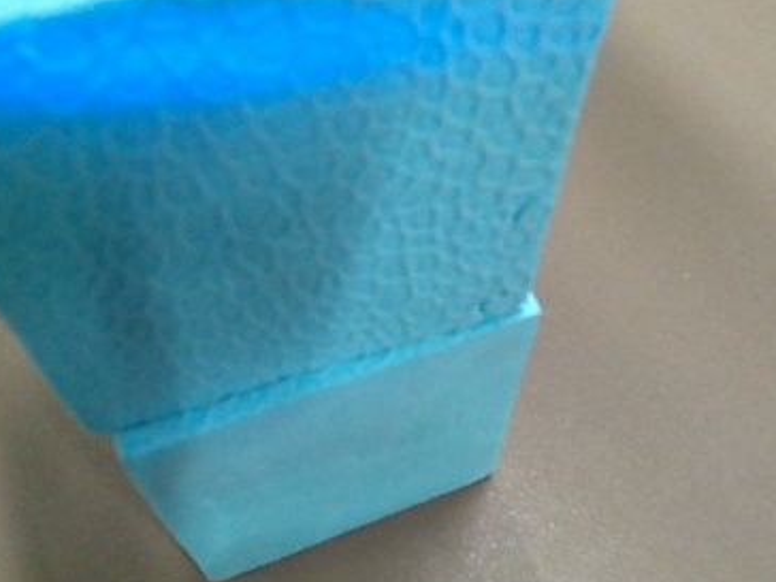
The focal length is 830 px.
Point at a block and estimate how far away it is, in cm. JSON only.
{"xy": [263, 476], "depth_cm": 12.5}
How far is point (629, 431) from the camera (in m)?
0.174
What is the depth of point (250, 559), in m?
0.152
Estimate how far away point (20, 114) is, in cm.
6.1
